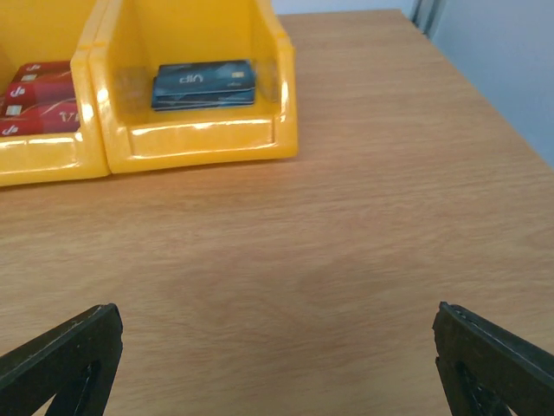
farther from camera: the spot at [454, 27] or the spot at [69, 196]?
the spot at [454, 27]
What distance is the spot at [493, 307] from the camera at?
184mm
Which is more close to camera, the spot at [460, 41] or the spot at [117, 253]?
the spot at [117, 253]
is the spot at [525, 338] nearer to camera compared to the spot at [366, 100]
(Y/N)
Y
